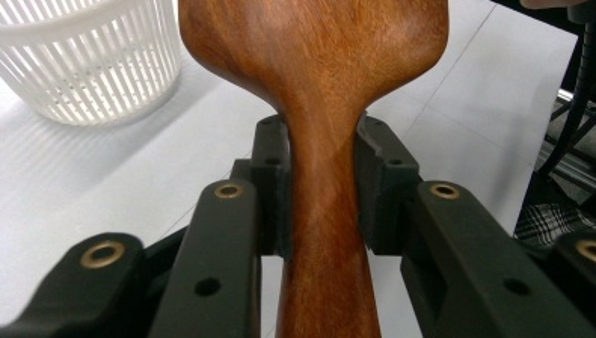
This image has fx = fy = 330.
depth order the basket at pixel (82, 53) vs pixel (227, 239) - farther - The basket at pixel (82, 53)
